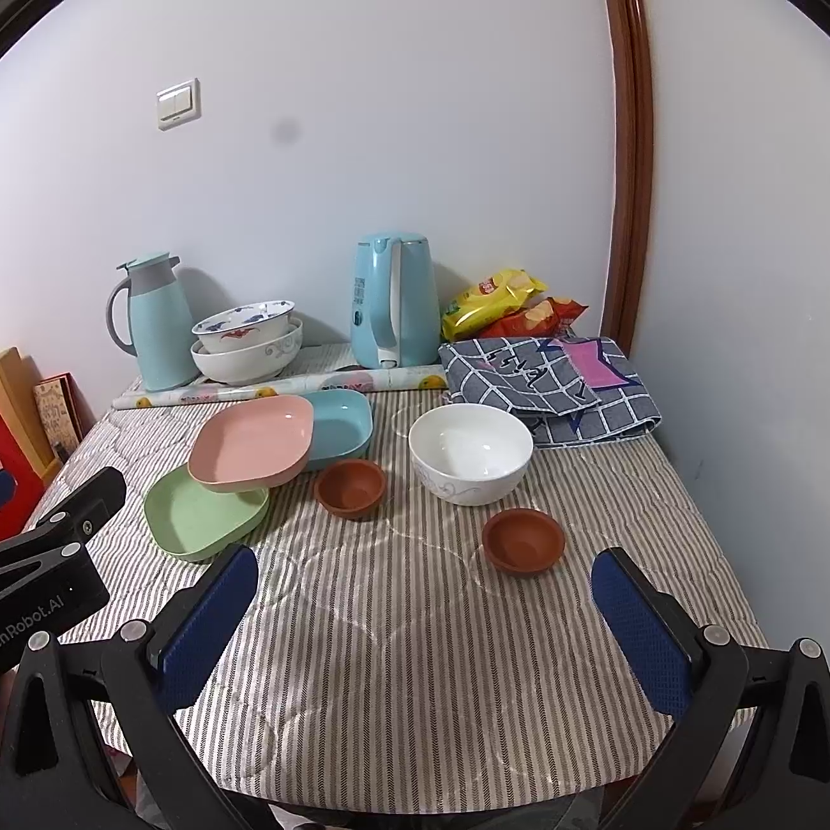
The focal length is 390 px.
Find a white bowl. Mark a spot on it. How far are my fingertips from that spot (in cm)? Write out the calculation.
Where the fingertips would meet: at (429, 543), depth ≈ 12.9 cm
White bowl: at (470, 452), depth ≈ 42.8 cm
Forward = object depth - fingertip depth = 42.8 - 12.9 = 29.9 cm
Right of the fingertips ≈ 4.8 cm
Down from the fingertips ≈ -1.7 cm
Straight-line distance = √(forward² + right² + down²) = √(29.9² + 4.8² + (-1.7)²) = 30.3 cm
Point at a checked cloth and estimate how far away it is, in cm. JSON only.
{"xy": [552, 390], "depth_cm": 49.7}
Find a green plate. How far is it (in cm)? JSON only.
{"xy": [205, 513], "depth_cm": 38.2}
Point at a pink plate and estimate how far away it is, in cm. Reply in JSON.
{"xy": [253, 443], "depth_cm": 42.6}
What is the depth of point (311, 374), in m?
0.567
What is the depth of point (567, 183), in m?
0.571
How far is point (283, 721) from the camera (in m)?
0.219
